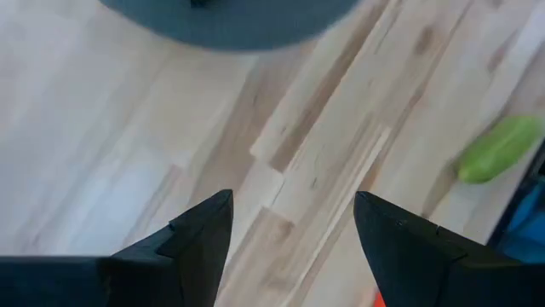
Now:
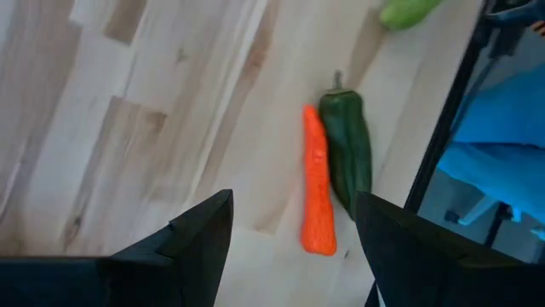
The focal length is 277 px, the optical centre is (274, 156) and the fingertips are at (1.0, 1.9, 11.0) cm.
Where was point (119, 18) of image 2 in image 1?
[280, 154]
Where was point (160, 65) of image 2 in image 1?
[298, 189]
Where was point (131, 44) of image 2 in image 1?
[283, 173]
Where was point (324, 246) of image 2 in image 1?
out of view
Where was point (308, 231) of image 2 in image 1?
out of view
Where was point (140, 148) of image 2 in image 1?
[271, 246]
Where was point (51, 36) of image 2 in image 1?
[234, 162]
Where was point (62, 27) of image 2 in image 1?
[243, 157]
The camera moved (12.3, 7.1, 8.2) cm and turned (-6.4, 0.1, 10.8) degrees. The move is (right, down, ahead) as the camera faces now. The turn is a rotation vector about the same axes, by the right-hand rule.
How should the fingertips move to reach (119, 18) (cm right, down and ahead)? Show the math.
In image 1: (280, 154)
Lens distortion: small
Corrected for the turn = (280, 154) rotated by (6.4, -0.1, -10.8) degrees = (276, 122)
Disparity in x = 276 - 119 = 157 px
Pixels from centre = 276 - 274 = 2 px
Depth = (focal length * move right - pixels from centre * move ahead) / disparity = (277 * 12.3 - 2 * 8.2) / 157 = (3407.1 - 16.4) / 157 = 3390.7 / 157 = 21.6 cm
Right of the camera ≈ -12.2 cm
Down from the camera ≈ -10.9 cm
From the fingertips = (right, down, depth) - fingertips = (-12.2, -10.9, 21.6) - (1.0, 1.9, 11.0) = (-13.2, -12.8, 10.6) cm
Would the fingertips close on that exact spot? no
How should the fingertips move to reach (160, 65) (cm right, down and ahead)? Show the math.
In image 1: (298, 189)
Lens distortion: small
Corrected for the turn = (298, 189) rotated by (6.4, -0.1, -10.8) degrees = (300, 153)
Disparity in x = 300 - 160 = 140 px
Pixels from centre = 300 - 274 = 26 px
Depth = (focal length * move right - pixels from centre * move ahead) / disparity = (277 * 12.3 - 26 * 8.2) / 140 = (3407.1 - 213.2) / 140 = 3193.9 / 140 = 22.8 cm
Right of the camera = (x - centre x) * depth / focal length = (160 - 274) * 22.8 / 277 = -9.4 cm
Down from the camera = (y - centre y) * depth / focal length = (65 - 156) * 22.8 / 277 = -7.5 cm
From the fingertips = (right, down, depth) - fingertips = (-9.4, -7.5, 22.8) - (1.0, 1.9, 11.0) = (-10.4, -9.4, 11.8) cm
Would the fingertips close on that exact spot? no
